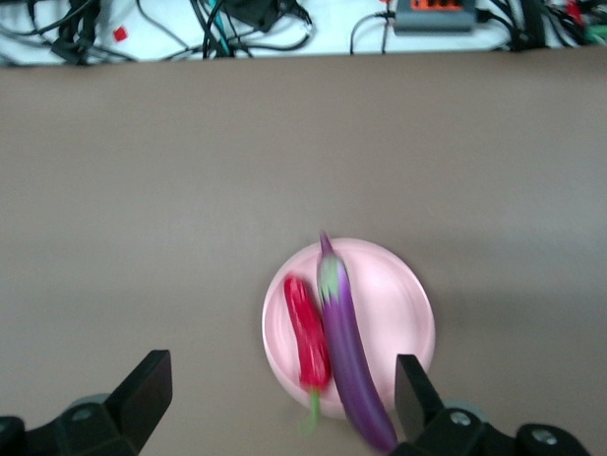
Question: I need to know if the eggplant at pixel (349, 357) is closer than 7.7 inches to the camera. Yes or no?
Answer: no

Question: Checking: how far is point (441, 183) from my camera right now (inches)? Roughly is fine.
Answer: 18 inches.

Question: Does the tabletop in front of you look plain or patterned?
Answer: Plain

Question: Depth reading at point (341, 108) (inches)? Roughly is fine.
Answer: The depth is 19 inches.

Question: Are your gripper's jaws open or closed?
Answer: Open

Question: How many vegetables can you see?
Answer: Two

Question: Can you measure point (261, 308) to the eggplant at pixel (349, 357) (inches)? Roughly is fine.
Answer: Roughly 5 inches in a straight line.

